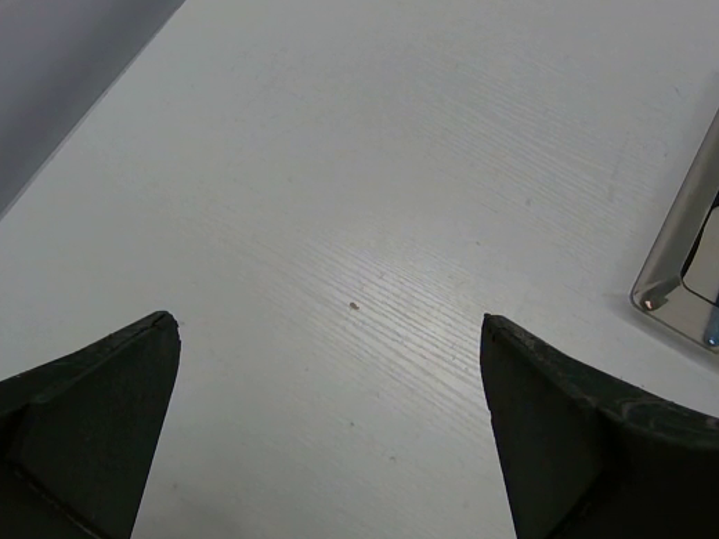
camera range to the point at x=611, y=391: 91 millimeters
range the point at x=472, y=8 to the point at x=104, y=292: 369 millimeters
the point at x=356, y=123 depth from viewpoint: 420 millimeters
real distance the point at x=574, y=398 to the point at x=611, y=391: 8 millimeters
direct distance the point at x=356, y=123–the point at x=250, y=264: 137 millimeters
